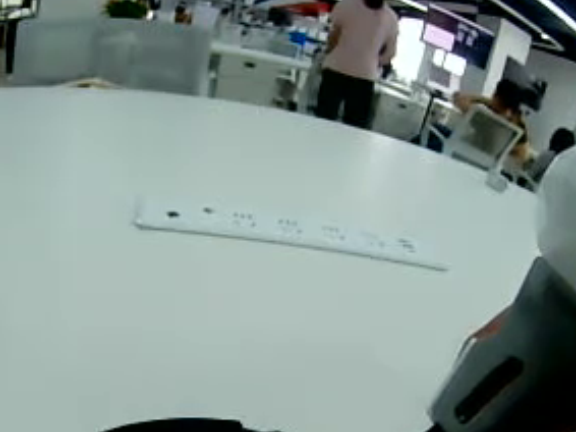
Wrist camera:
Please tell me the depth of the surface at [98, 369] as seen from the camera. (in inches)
7.4 in, roughly.

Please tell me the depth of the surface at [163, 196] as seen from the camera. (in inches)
15.1 in, roughly.

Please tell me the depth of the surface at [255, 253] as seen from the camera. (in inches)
13.1 in, roughly.

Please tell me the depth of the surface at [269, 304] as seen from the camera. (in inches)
10.9 in, roughly.

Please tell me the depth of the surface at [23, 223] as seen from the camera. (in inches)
11.4 in, roughly.

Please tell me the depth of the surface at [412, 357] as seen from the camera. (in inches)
10.6 in, roughly.

